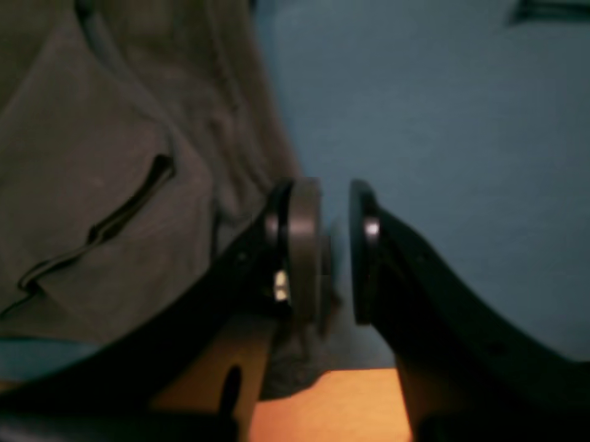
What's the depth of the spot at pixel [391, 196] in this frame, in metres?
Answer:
0.14
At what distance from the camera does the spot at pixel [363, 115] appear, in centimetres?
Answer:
13
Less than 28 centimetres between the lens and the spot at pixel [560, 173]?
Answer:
Yep
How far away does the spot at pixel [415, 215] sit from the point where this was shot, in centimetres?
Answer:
14
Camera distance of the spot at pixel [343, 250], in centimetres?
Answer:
14
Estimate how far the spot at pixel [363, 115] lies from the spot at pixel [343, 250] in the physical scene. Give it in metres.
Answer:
0.06
